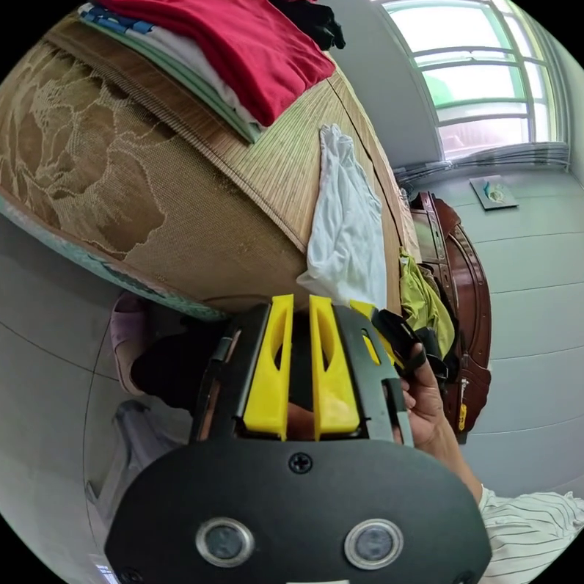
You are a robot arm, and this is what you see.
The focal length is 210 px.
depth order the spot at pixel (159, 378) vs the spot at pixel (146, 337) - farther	the spot at pixel (146, 337)
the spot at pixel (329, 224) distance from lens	32.0 cm
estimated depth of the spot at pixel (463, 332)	155.7 cm
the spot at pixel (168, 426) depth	57.0 cm
